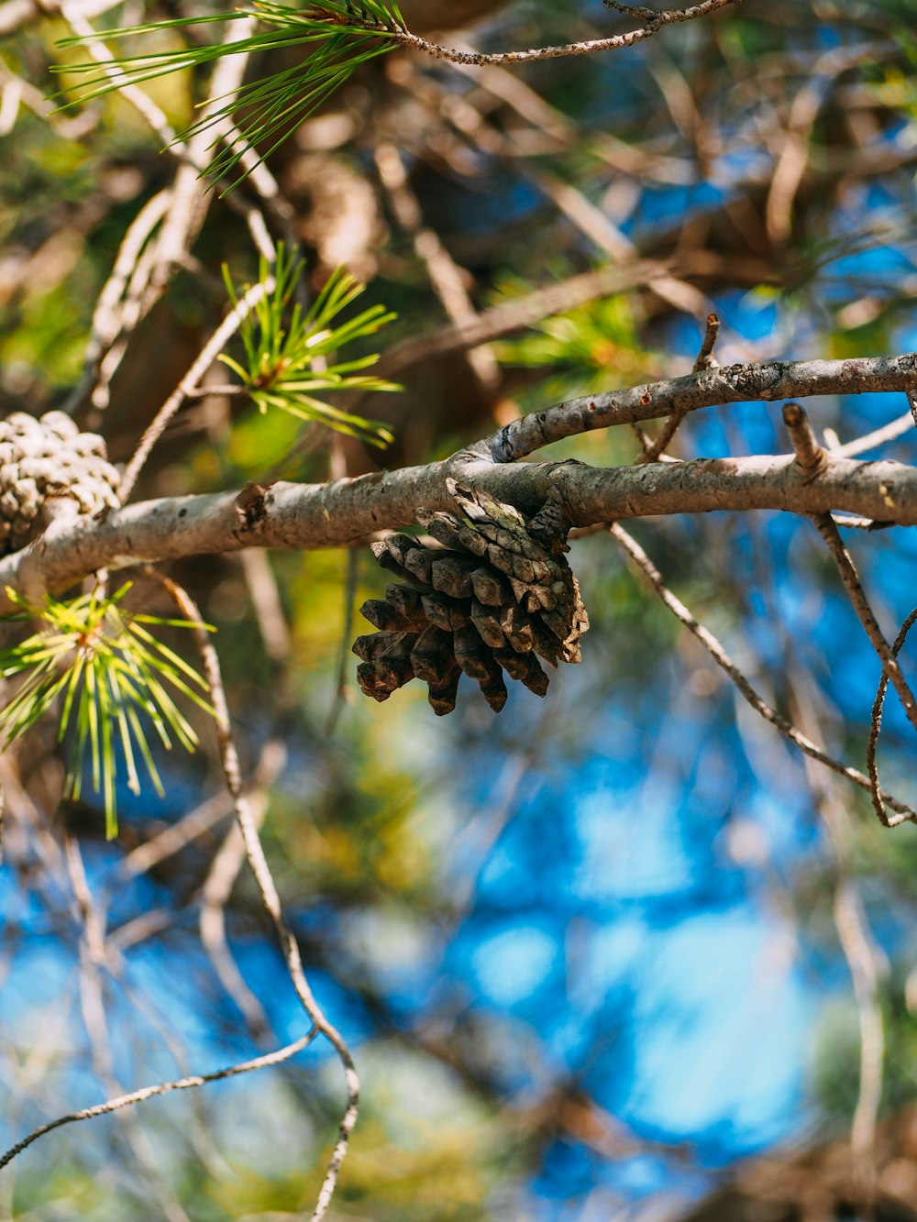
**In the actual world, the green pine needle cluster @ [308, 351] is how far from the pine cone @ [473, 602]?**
16.1 cm.

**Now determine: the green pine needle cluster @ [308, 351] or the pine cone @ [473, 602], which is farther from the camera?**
The green pine needle cluster.

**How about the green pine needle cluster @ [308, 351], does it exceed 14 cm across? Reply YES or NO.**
NO.

